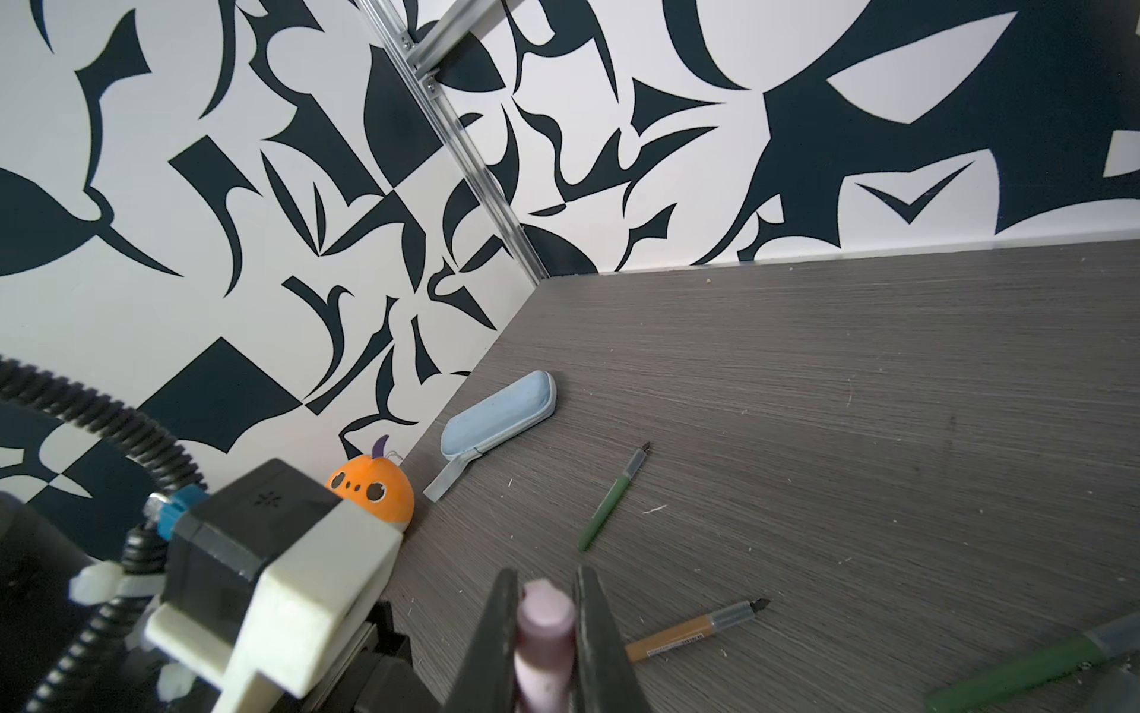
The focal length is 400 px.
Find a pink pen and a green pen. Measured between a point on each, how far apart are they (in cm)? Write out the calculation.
Pink pen: at (544, 652), depth: about 7.2 cm
Green pen: at (623, 481), depth: about 39.8 cm
Gap across the image: about 9.9 cm
Depth gap = 39.8 - 7.2 = 32.6 cm
Total distance = sqrt(gap across the image^2 + depth gap^2) = sqrt(9.9^2 + 32.6^2) = 34.1 cm
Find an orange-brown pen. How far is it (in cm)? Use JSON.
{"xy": [734, 615], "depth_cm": 28.1}
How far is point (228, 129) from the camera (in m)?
0.52
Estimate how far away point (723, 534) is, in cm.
32.4
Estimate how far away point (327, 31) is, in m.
0.58
